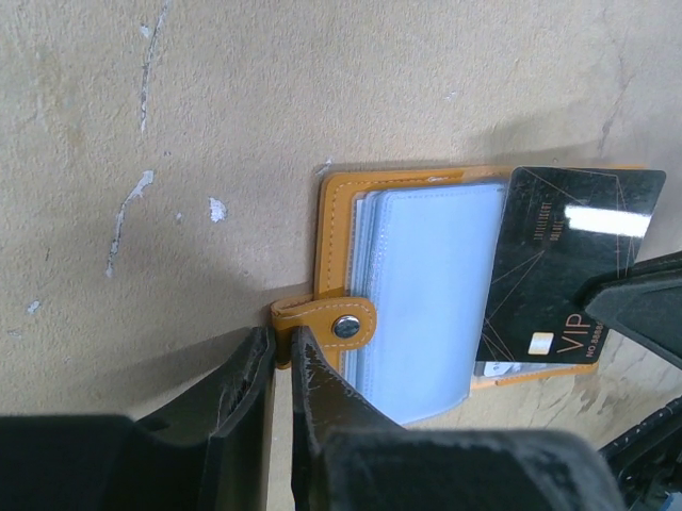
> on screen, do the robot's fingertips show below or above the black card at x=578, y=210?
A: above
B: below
B
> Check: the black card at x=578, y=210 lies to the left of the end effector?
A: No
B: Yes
A
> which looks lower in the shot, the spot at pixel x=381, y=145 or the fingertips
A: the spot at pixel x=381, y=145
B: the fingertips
B
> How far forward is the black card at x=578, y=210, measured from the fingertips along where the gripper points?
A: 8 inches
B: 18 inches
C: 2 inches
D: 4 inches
C
